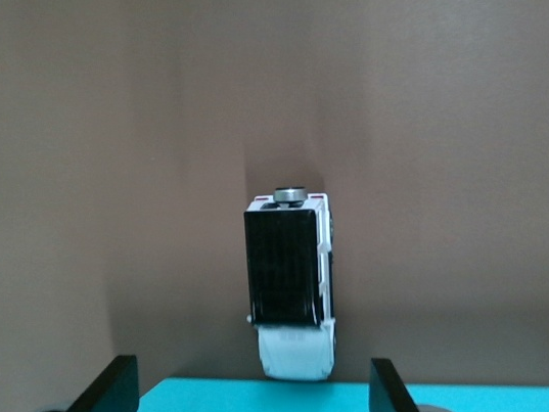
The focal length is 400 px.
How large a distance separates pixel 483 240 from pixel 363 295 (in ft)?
0.27

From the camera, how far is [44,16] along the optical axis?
11.44 inches

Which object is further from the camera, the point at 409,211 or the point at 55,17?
the point at 55,17

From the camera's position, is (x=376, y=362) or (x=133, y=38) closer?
(x=376, y=362)

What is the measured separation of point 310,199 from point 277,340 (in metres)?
0.09

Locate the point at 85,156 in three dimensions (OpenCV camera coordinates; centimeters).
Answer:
(-13.9, -3.6, 29.5)

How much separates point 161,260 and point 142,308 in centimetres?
4.1

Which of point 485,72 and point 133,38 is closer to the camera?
point 485,72

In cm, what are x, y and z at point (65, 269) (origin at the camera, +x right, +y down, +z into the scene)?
(-16.2, 4.9, 30.7)

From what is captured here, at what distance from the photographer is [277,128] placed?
264 mm

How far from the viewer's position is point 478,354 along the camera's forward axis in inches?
9.88

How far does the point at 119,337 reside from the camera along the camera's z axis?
0.996 ft

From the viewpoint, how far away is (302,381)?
0.27 metres

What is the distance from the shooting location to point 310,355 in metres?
0.24

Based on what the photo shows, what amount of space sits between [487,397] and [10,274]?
36.2 centimetres

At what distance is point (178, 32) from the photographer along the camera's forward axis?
272 millimetres

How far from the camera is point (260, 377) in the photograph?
283 millimetres

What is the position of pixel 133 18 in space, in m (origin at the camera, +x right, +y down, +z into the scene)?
(-0.097, -0.128, 0.277)

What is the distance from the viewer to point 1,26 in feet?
0.98

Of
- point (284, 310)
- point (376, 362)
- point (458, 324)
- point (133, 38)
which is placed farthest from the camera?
point (133, 38)

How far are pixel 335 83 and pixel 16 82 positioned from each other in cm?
23.6

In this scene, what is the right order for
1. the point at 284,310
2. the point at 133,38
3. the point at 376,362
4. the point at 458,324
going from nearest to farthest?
the point at 376,362 → the point at 284,310 → the point at 458,324 → the point at 133,38

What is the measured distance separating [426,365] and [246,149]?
189 mm
